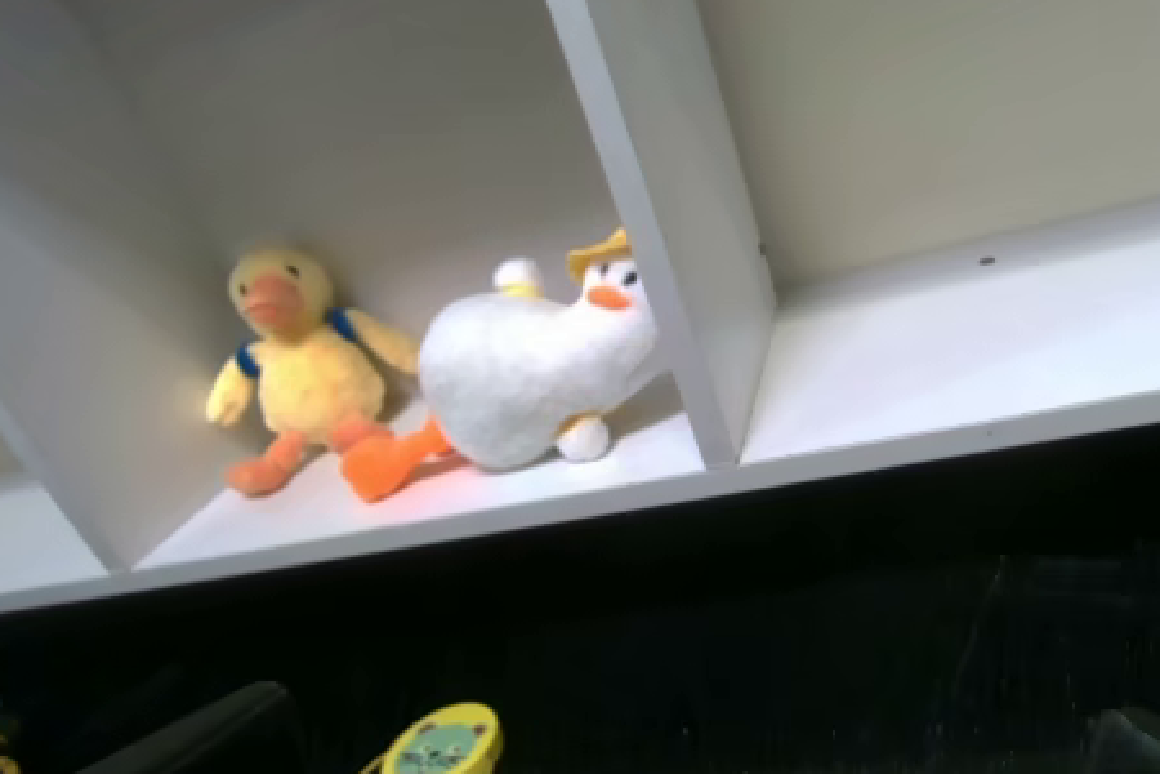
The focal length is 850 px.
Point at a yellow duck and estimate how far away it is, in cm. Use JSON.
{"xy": [305, 367], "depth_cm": 45.1}
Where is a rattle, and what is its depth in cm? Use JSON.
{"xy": [442, 754], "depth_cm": 34.3}
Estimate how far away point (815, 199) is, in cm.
46.1
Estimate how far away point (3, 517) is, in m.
0.553
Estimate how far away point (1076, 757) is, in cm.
27.3
